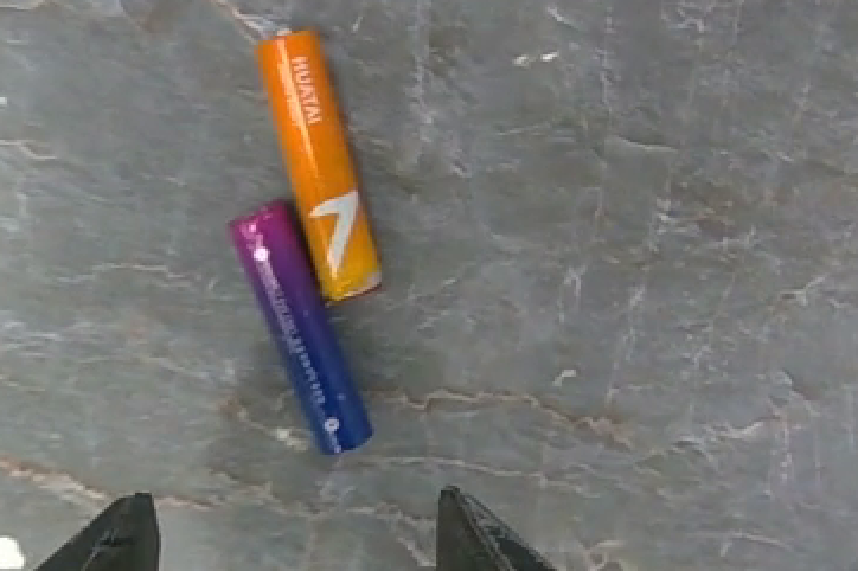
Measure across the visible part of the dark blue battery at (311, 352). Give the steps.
Real span ≈ 4.2 cm
Edge pixels: (258, 210), (347, 448)
Apparent span = √((347 - 258)² + (448 - 210)²) = 254 px
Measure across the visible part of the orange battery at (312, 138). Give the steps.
Real span ≈ 4.2 cm
Edge pixels: (285, 33), (353, 295)
Apparent span = √((353 - 285)² + (295 - 33)²) = 271 px
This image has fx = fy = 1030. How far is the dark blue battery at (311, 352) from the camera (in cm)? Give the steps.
Distance = focal length · real span / apparent span = 1030 · 4.2 / 254 = 17.0 cm
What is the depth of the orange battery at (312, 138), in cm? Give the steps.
Distance = focal length · real span / apparent span = 1030 · 4.2 / 271 = 16.0 cm
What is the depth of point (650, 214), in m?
0.179
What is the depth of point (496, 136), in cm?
17.4
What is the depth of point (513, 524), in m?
0.191
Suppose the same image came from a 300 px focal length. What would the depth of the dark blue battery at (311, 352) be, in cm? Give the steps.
Distance = focal length · real span / apparent span = 300 · 4.2 / 254 = 5.0 cm
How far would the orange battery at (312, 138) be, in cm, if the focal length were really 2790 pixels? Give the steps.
Distance = focal length · real span / apparent span = 2790 · 4.2 / 271 = 43.2 cm
